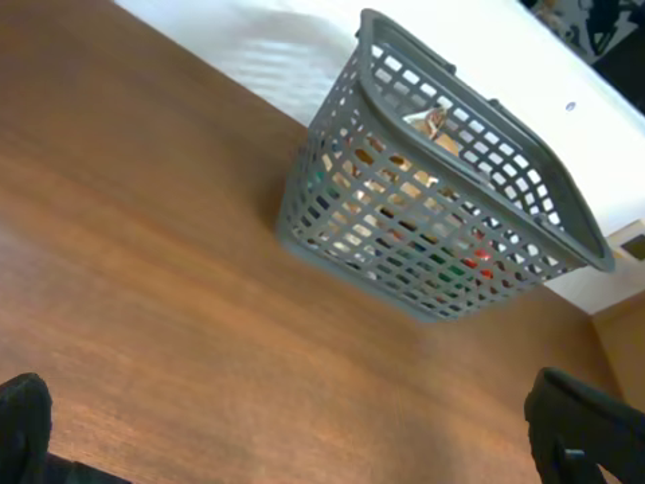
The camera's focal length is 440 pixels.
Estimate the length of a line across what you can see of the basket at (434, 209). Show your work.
Physical size ≈ 35.7 cm
Edges: (402, 305), (503, 110)
Size in the image = sqrt((503 - 402)^2 + (305 - 110)^2) = 220 px
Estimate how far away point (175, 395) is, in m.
0.44
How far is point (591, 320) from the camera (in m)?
1.17
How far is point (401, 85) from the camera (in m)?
0.69
